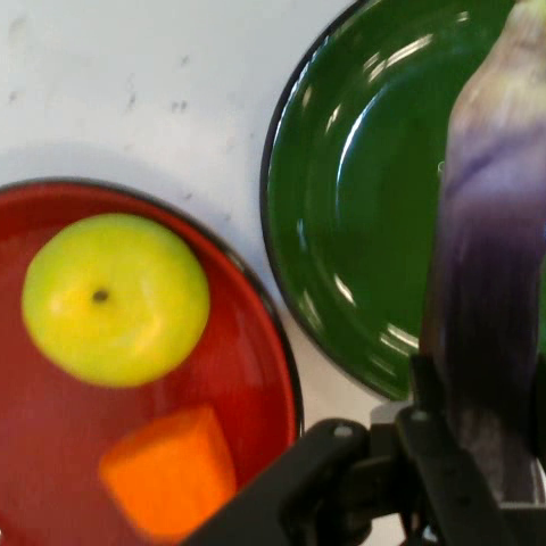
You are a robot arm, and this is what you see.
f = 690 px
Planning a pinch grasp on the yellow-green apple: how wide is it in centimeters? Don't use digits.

Eight centimetres.

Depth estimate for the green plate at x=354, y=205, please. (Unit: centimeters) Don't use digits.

Thirty-five centimetres.

